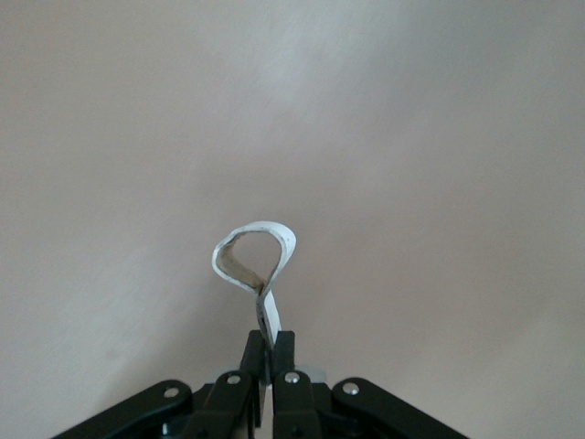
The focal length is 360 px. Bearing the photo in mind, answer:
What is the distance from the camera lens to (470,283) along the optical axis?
1.175ft

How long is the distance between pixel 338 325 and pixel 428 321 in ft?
0.308

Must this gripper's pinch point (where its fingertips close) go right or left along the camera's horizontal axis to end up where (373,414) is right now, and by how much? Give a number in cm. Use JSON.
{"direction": "right", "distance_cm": 3.2}

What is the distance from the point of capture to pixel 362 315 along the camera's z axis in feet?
1.181

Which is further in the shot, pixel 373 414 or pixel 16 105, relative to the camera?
pixel 16 105

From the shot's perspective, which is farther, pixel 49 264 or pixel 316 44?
pixel 49 264

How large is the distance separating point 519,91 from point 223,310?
343 millimetres

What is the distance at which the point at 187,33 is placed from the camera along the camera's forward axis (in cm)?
28.9

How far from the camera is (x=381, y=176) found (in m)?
0.327

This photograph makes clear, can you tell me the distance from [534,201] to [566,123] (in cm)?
7.5

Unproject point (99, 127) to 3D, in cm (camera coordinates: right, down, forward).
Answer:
(-16.9, -8.1, 30.4)

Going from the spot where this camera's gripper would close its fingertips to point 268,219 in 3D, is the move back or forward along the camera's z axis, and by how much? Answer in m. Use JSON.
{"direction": "forward", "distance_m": 0.167}

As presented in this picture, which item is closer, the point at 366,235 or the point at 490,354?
the point at 366,235

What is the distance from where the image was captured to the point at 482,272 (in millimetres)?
356

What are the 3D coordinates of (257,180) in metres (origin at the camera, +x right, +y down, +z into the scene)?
(-0.034, -0.037, 0.322)

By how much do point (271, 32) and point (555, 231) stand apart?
330 millimetres

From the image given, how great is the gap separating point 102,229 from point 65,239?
0.121ft

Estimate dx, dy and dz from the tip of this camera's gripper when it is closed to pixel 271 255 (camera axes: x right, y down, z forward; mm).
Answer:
(-12, -27, 174)

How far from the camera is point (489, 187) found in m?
0.335

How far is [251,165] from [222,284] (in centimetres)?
12.0

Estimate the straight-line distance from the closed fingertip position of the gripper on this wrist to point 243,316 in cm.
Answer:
19.7

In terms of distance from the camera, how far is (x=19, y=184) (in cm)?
31.2

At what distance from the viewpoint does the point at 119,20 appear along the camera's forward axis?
0.284 m

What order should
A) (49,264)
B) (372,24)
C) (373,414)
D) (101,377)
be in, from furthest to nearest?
(101,377), (49,264), (372,24), (373,414)

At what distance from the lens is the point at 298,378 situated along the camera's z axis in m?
0.117

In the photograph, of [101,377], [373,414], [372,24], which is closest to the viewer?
[373,414]

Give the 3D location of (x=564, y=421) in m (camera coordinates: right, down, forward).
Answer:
(0.311, 0.231, 0.406)
